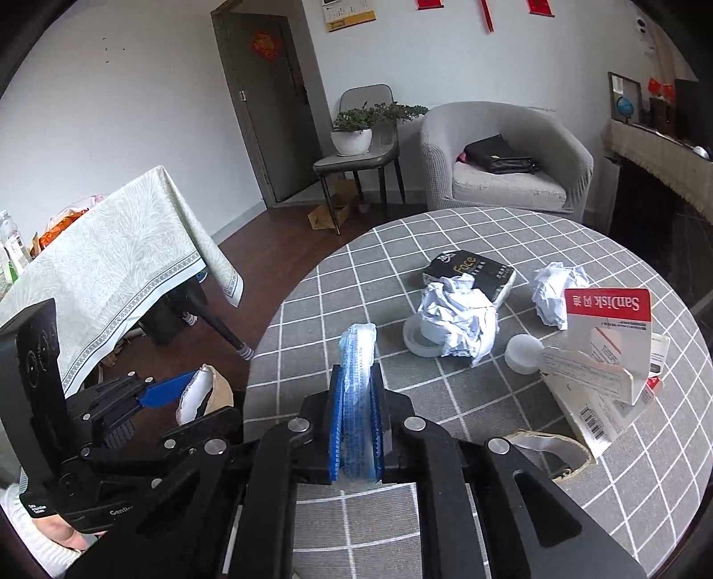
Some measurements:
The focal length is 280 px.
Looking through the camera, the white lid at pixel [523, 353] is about 6.5 inches away.
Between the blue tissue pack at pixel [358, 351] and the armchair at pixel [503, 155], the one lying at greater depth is the armchair.
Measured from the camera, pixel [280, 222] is 77.8 inches away.
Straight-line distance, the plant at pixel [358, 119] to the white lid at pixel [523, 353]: 50.9 inches.
